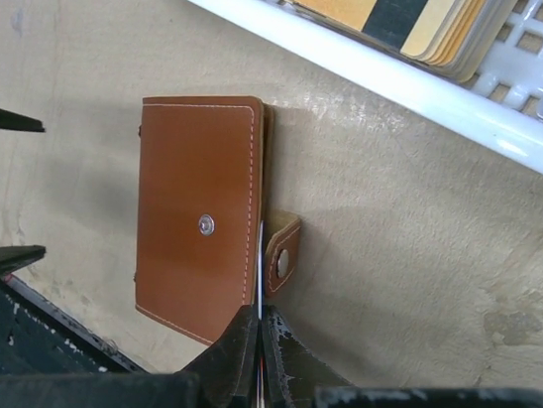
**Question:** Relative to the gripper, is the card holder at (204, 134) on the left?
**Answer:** Yes

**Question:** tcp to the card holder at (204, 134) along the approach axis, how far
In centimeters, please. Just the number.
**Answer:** 6

